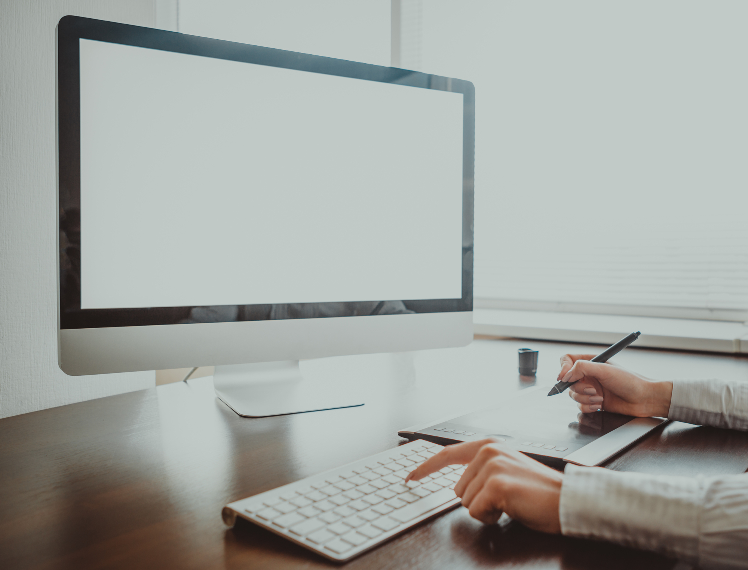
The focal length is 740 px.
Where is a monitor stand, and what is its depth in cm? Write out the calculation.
Pixel: (274, 390)
Edge pixels: (213, 383), (362, 402)
Size in the image = √((362 − 213)² + (402 − 383)²) = 150 px
Actual size ≈ 21.4 cm
Distance from the camera = focal length × actual size / size in the image = 740 × 21.4 / 150 = 105.6 cm
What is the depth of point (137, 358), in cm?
88.3
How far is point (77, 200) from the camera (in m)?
0.853
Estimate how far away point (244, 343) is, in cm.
94.1
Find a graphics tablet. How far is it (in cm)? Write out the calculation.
Pixel: (541, 429)
Edge pixels: (400, 431), (665, 422)
Size in the image = √((665 − 400)² + (431 − 422)²) = 265 px
Actual size ≈ 31.0 cm
Distance from the camera = focal length × actual size / size in the image = 740 × 31.0 / 265 = 86.6 cm
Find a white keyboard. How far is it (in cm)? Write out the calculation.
Pixel: (353, 503)
Edge pixels: (229, 525), (463, 471)
Size in the image = √((463 − 229)² + (525 − 471)²) = 240 px
Actual size ≈ 21.2 cm
Distance from the camera = focal length × actual size / size in the image = 740 × 21.2 / 240 = 65.4 cm
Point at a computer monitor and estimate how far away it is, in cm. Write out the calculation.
Pixel: (254, 210)
Edge pixels: (60, 177), (469, 246)
Size in the image = √((469 − 60)² + (246 − 177)²) = 415 px
Actual size ≈ 53.2 cm
Distance from the camera = focal length × actual size / size in the image = 740 × 53.2 / 415 = 94.9 cm
